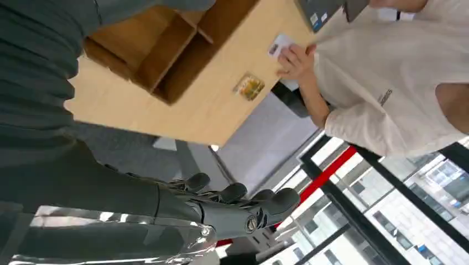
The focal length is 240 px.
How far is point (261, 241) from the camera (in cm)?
120.0
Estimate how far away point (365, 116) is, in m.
0.807
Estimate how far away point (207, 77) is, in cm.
50.3
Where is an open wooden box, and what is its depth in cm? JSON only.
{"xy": [161, 52], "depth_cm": 30.3}
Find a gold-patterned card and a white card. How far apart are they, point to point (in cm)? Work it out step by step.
Gold-patterned card: at (250, 86), depth ≈ 60.4 cm
White card: at (280, 43), depth ≈ 55.8 cm
Offset in the image plane ≈ 11.4 cm
Depth offset = 60.4 - 55.8 = 4.6 cm
Total distance = √(offset in the image plane² + depth offset²) = √(11.4² + 4.6²) = 12.3 cm
